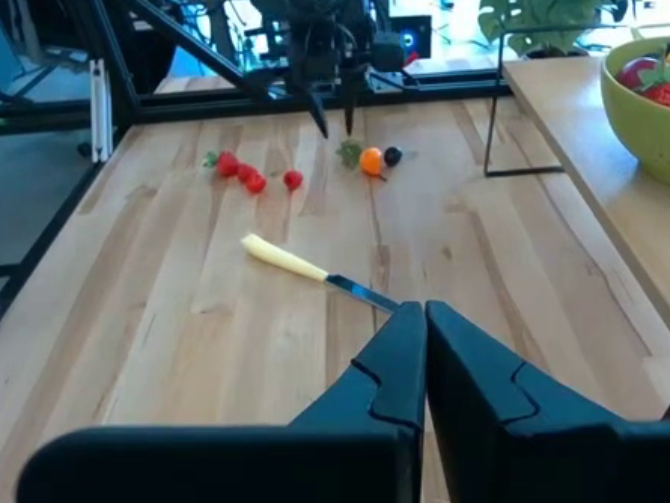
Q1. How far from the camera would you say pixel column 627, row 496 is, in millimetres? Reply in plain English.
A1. Seen from the camera, pixel column 627, row 496 lies at a depth of 35 mm.

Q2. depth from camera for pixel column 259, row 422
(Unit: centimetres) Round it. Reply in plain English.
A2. In camera coordinates, pixel column 259, row 422 has a depth of 39 cm.

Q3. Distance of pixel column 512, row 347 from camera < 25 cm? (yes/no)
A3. no

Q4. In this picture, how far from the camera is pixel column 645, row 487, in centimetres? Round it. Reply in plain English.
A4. The camera sees pixel column 645, row 487 at a depth of 3 cm.

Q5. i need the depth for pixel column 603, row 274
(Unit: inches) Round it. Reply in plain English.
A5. In this image, the depth of pixel column 603, row 274 is roughly 18 in.

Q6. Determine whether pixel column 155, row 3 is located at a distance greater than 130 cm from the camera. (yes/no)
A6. no

